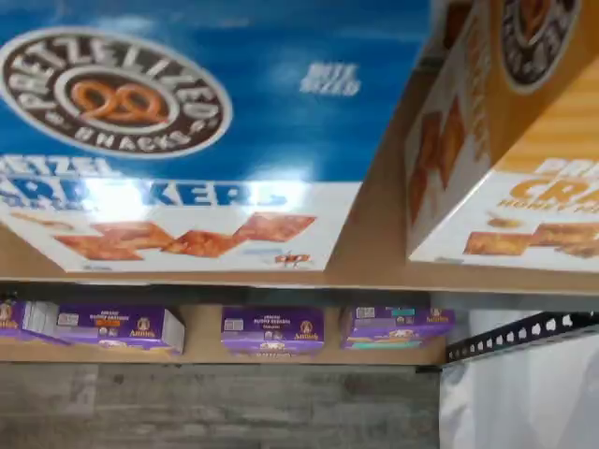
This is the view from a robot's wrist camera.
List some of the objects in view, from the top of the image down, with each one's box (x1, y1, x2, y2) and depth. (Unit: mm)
blue cracker box: [0, 0, 430, 271]; 159 mm
yellow cracker box: [405, 0, 599, 271]; 187 mm
purple snack box: [0, 300, 66, 344]; 742 mm
purple snack box: [57, 305, 184, 355]; 744 mm
purple snack box: [221, 307, 324, 357]; 748 mm
purple snack box: [342, 307, 455, 349]; 760 mm

